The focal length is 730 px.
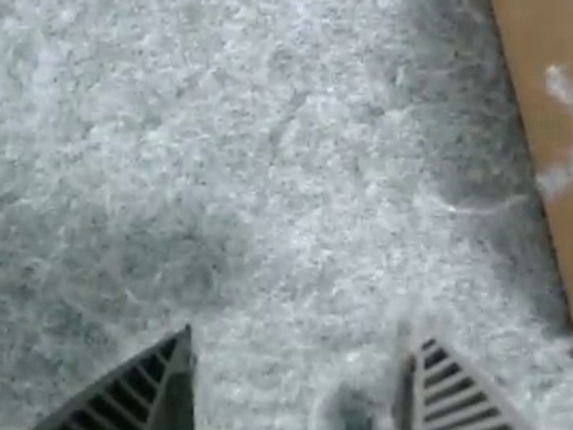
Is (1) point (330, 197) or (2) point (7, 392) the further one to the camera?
(1) point (330, 197)

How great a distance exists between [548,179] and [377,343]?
2.23 inches

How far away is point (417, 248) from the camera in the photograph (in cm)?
17.8

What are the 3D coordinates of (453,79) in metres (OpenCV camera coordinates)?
(0.042, -0.034, 0.191)

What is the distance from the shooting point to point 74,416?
0.104m

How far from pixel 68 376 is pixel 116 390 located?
0.165ft

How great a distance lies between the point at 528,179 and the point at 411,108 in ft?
0.111

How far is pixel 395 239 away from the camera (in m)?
0.178

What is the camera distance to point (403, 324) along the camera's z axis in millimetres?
172

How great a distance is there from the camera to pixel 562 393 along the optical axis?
6.84 inches

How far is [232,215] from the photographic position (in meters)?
0.173

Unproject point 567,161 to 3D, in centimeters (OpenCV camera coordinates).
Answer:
(6.3, -1.2, 16.9)

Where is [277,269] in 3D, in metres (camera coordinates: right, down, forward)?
(-0.002, 0.013, 0.171)

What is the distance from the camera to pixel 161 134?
175 mm

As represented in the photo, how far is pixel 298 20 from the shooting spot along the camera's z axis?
0.190 m

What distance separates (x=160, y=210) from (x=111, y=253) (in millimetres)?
15

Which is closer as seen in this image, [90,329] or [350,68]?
[90,329]

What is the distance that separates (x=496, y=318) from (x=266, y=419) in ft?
0.197

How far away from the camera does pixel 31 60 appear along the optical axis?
17.7 centimetres

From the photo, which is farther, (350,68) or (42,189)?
(350,68)

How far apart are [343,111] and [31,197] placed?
79 millimetres
